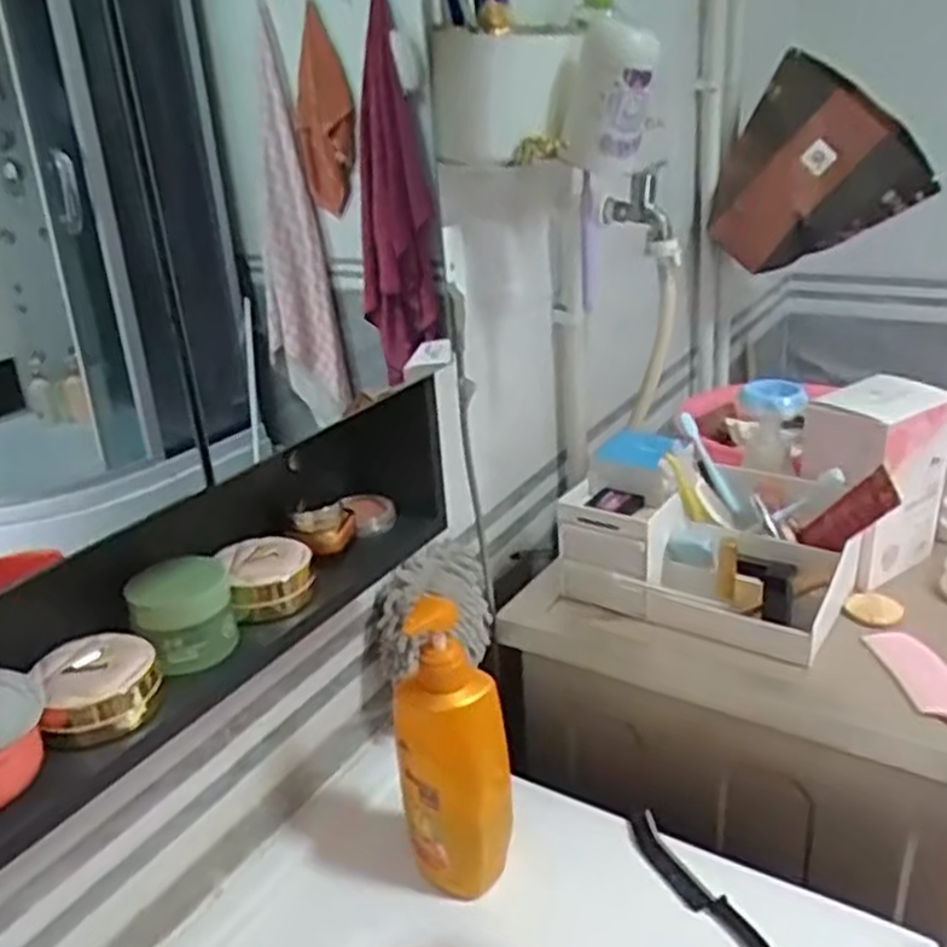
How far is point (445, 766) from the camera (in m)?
0.678
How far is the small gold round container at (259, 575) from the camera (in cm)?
63.3
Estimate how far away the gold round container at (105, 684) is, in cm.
52.6
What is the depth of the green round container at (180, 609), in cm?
56.6
